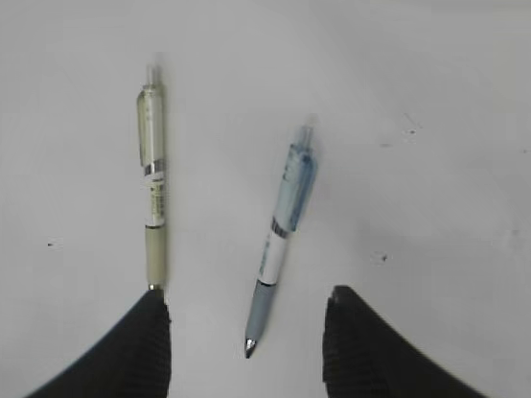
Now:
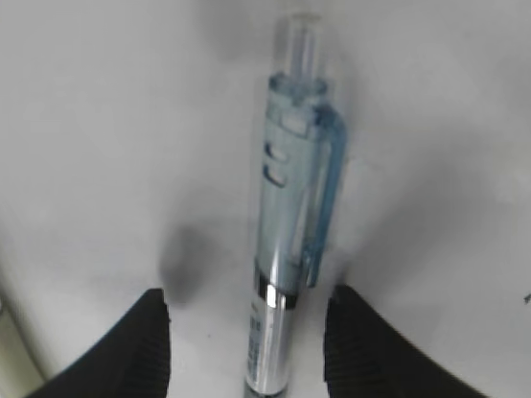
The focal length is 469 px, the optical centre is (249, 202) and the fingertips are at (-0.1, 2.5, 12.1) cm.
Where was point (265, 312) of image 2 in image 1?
[273, 234]
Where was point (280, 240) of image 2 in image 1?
[284, 203]
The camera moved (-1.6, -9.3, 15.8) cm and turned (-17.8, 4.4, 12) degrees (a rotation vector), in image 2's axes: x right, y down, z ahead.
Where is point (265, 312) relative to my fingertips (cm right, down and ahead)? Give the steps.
Match in image 1: (273, 234)
Lens distortion: small
With the camera's turn undone = (273, 234) rotated by (17.8, -4.4, -12) degrees = (228, 85)
Parallax in y = 85 - 312 = -227 px
Pixels from centre = 85 - 202 = -117 px
Depth = (focal length * move down - pixels from centre * move ahead) / parallax = (469 * (-9.3) - (-117) * 15.8) / (-227) = (-4361.7 - (-1848.6)) / (-227) = -2513.1 / (-227) = 11.1 cm
Right of the camera = (x - centre x) * depth / focal length = (265 - 249) * 11.1 / 469 = 0.4 cm
Down from the camera = (y - centre y) * depth / focal length = (312 - 202) * 11.1 / 469 = 2.6 cm
From the fingertips = (right, down, depth) - fingertips = (0.4, 2.6, 11.1) - (-0.1, 2.5, 12.1) = (0.5, 0.1, -1.0) cm
Would closing now pinch that exact spot? yes
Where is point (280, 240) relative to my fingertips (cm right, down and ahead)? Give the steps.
Match in image 1: (284, 203)
Lens distortion: small
With the camera's turn undone = (284, 203) rotated by (17.8, -4.4, -12) degrees = (232, 50)
Parallax in y = 50 - 240 = -190 px
Pixels from centre = 50 - 202 = -152 px
Depth = (focal length * move down - pixels from centre * move ahead) / parallax = (469 * (-9.3) - (-152) * 15.8) / (-190) = (-4361.7 - (-2401.6)) / (-190) = -1960.1 / (-190) = 10.3 cm
Right of the camera = (x - centre x) * depth / focal length = (280 - 249) * 10.3 / 469 = 0.7 cm
Down from the camera = (y - centre y) * depth / focal length = (240 - 202) * 10.3 / 469 = 0.8 cm
From the fingertips = (right, down, depth) - fingertips = (0.7, 0.8, 10.3) - (-0.1, 2.5, 12.1) = (0.8, -1.7, -1.8) cm
Would closing now pinch that exact spot? no
